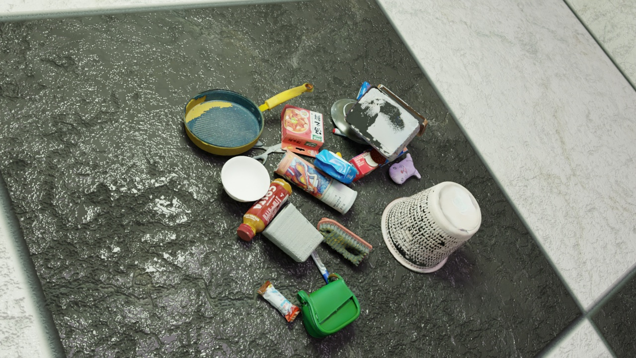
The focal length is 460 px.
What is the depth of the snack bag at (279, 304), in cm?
101.8
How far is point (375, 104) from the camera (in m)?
1.433
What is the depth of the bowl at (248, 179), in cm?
109.4
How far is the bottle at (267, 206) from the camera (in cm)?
109.0
